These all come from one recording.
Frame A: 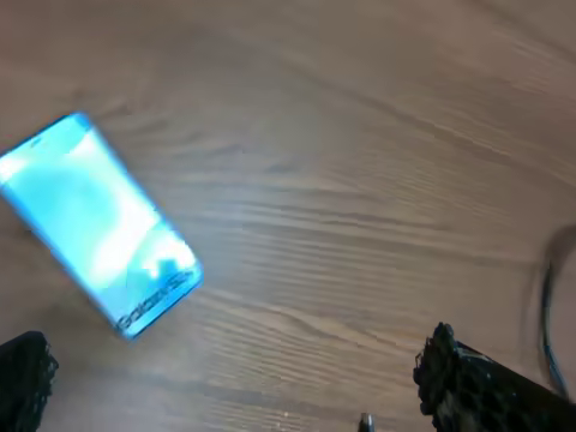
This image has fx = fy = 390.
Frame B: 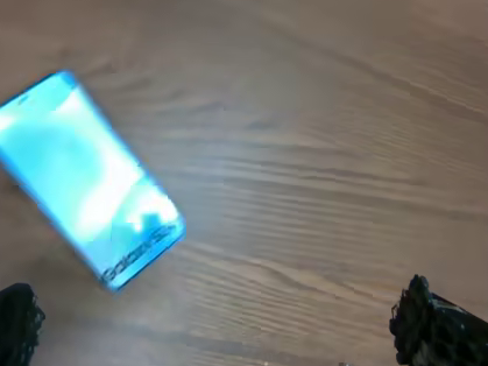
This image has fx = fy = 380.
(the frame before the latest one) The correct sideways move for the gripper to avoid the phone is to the right.
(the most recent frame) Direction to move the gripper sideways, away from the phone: right.
